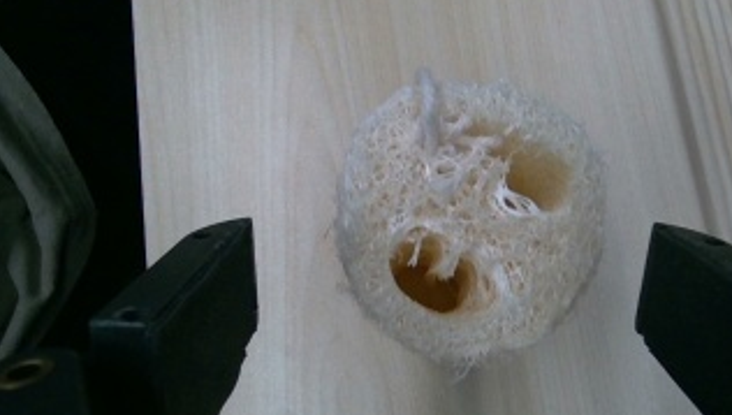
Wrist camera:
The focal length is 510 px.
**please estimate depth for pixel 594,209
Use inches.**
4.1 in.

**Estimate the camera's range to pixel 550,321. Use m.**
0.106 m.

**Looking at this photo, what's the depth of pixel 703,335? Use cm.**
7.7 cm.

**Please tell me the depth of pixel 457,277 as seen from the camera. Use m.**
0.111 m.

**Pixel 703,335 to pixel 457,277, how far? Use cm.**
4.8 cm.

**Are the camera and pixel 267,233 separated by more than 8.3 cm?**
Yep.

